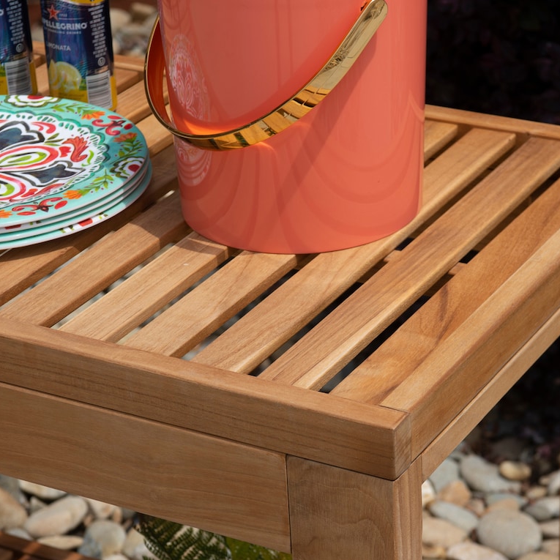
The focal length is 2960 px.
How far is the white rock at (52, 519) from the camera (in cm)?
330.6
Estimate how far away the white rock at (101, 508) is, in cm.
336.3
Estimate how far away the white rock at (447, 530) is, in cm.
320.5
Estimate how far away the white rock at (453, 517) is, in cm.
327.4
